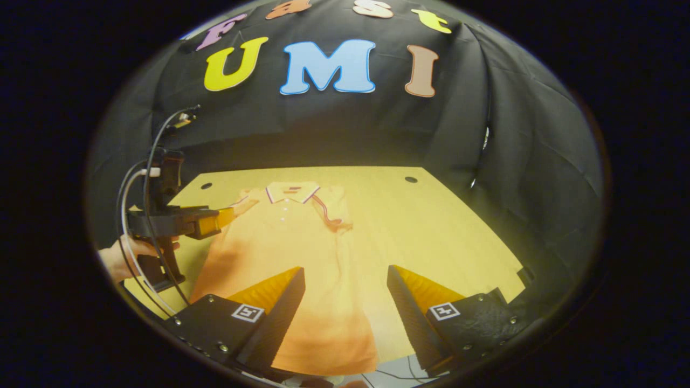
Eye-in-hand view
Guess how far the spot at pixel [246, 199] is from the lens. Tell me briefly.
Maybe 452 millimeters.
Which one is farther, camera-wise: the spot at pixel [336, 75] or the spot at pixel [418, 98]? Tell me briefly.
The spot at pixel [418, 98] is farther.
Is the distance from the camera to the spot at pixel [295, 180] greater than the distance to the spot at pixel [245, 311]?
yes
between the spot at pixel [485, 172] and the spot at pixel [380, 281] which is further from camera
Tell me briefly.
The spot at pixel [485, 172].
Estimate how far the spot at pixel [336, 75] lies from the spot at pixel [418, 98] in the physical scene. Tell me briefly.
Around 343 millimeters, point to point.
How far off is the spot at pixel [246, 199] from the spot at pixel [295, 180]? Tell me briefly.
213 millimeters or so.
